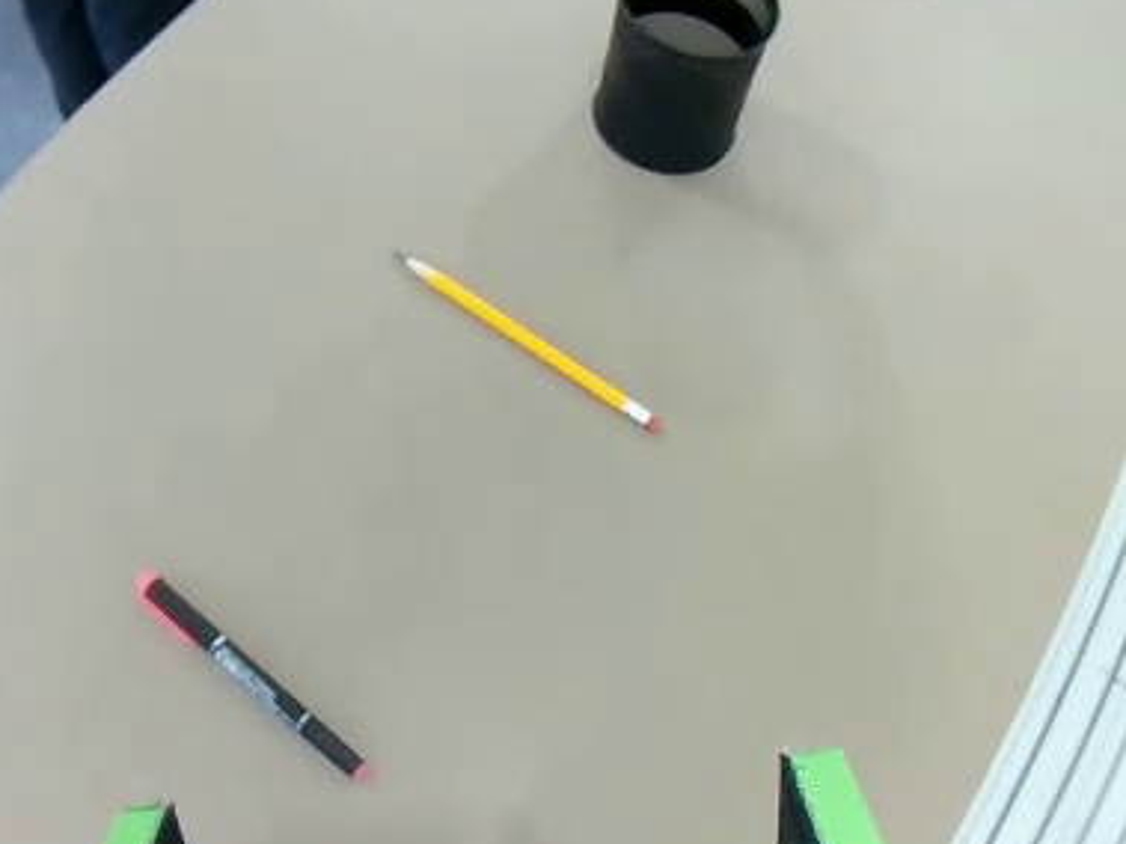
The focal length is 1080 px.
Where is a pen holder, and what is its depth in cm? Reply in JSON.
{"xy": [690, 60], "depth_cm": 47.9}
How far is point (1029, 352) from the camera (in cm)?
54.1
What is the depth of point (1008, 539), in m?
0.508
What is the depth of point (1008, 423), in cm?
52.8
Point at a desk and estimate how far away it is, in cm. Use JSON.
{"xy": [910, 453], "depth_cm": 52.1}
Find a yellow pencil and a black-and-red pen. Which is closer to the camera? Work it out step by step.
Yellow pencil: pixel (530, 340), depth: about 53.0 cm
Black-and-red pen: pixel (254, 682), depth: about 46.8 cm
Comparison: 46.8 < 53.0
Closer: black-and-red pen
